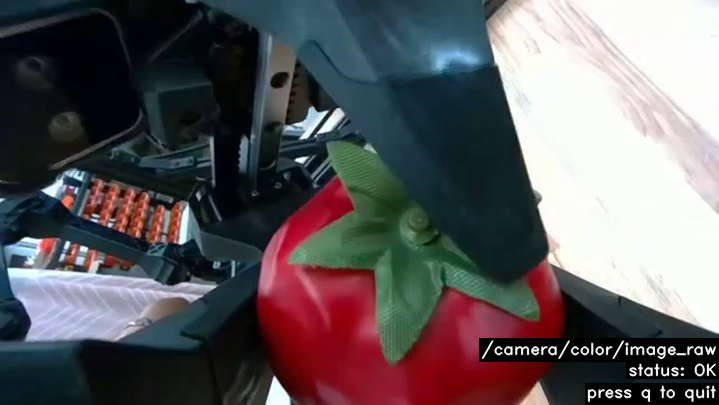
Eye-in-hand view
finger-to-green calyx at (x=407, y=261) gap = 45 mm
